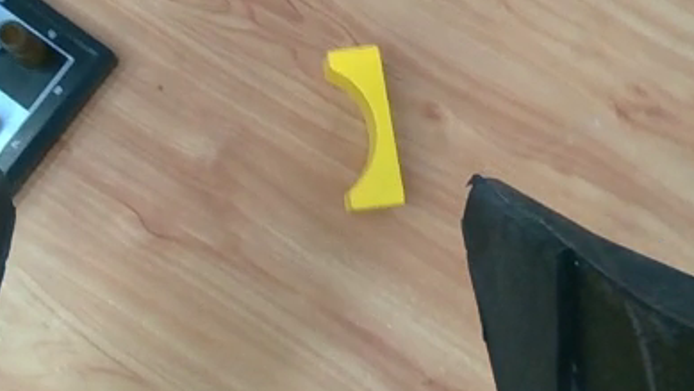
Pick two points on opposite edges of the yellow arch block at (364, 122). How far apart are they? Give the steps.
Actual size ≈ 7.6 cm
Endpoints: (353, 47), (377, 210)
Size in pixels = √((377 − 353)² + (210 − 47)²) = 165 px
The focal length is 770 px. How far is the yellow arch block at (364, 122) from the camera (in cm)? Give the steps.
Depth = focal length × actual size / size in pixels = 770 × 7.6 / 165 = 35.5 cm
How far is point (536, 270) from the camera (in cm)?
10.8
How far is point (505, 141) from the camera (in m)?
0.38
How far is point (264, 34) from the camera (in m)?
0.39
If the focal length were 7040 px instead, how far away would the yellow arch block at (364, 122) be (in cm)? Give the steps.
Depth = focal length × actual size / size in pixels = 7040 × 7.6 / 165 = 324.3 cm
